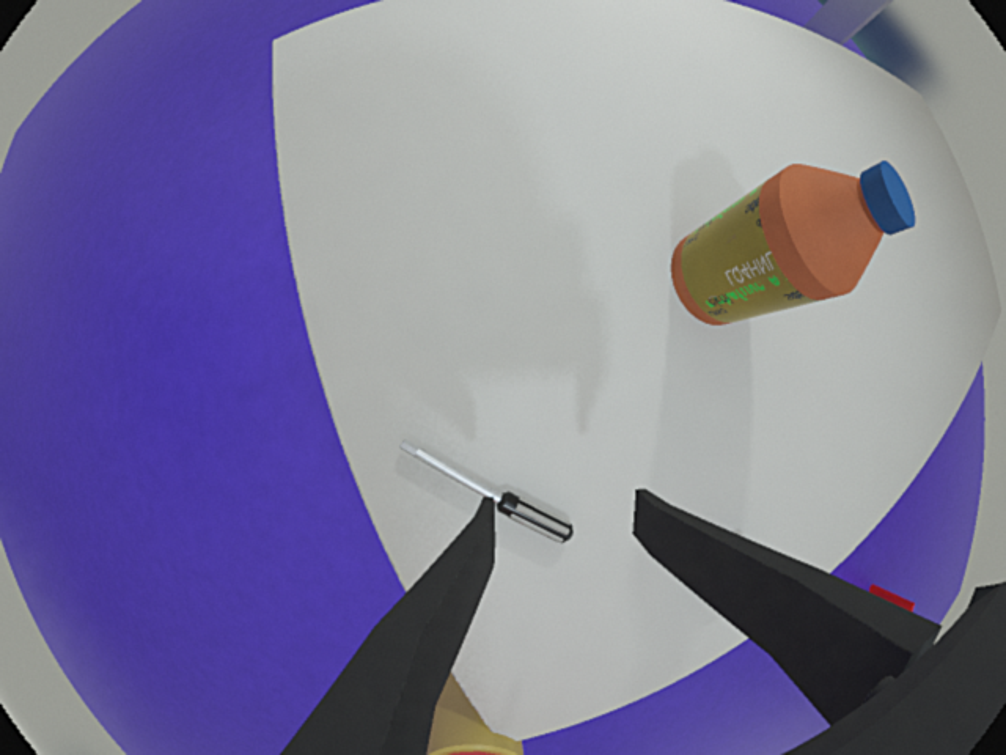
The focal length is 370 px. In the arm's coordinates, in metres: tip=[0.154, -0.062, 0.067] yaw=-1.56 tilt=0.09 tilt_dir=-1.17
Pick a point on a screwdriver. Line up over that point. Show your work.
Screwdriver: pixel (503, 499)
Going straight down, the gripper lands at: (534, 471)
Error right in the image ≈ -0.020 m
Error up in the image ≈ -0.013 m
Image right, in the arm's axes = (cos(yaw), sin(yaw)) = (cos(-1.56), sin(-1.56)) = (0.011, -1.000)
Image up, in the arm's axes = (-sin(yaw), cos(yaw)) = (1.000, 0.011)
Move = error right * image right + error up * image up = -0.020 * (0.011, -1.000) + (-0.013) * (1.000, 0.011) = (-0.013, 0.020) m
Target = tip + move = (0.154, -0.062) + (-0.013, 0.020) = (0.141, -0.042) m
Distance to move = sqrt((-0.013)^2 + 0.020^2) = 0.024 m
Lined up before moving (within 0.02 m)? 0.024 >= 0.02, so no
